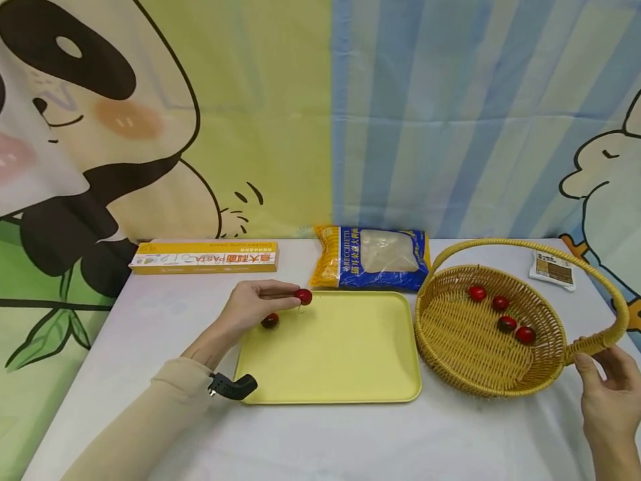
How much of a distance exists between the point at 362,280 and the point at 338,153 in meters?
0.273

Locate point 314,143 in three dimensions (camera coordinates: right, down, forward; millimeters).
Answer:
(-9, -194, 568)

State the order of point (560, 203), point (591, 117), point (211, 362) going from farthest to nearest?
point (560, 203)
point (591, 117)
point (211, 362)

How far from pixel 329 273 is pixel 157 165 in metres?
0.371

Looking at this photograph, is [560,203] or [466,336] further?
[560,203]

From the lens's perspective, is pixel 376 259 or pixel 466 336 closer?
pixel 466 336

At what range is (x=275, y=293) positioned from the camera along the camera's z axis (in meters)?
0.533

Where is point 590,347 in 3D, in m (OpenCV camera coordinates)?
(0.378, 0.167, 0.398)

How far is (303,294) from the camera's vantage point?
546 millimetres

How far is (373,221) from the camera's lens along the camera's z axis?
69.3cm

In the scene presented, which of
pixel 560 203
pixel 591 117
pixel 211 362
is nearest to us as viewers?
pixel 211 362

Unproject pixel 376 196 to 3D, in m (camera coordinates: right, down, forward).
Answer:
(0.114, -0.100, 0.632)

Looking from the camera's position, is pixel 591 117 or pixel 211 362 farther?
pixel 591 117

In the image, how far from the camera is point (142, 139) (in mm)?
549

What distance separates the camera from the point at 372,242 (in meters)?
0.672

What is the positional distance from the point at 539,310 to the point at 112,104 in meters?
0.807

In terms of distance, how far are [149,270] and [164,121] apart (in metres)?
0.323

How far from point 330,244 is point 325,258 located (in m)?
0.039

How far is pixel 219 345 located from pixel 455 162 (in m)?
0.522

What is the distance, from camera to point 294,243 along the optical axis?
71.1 centimetres

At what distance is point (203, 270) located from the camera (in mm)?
669

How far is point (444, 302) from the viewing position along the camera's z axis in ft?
1.976

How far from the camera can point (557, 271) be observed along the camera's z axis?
650 millimetres
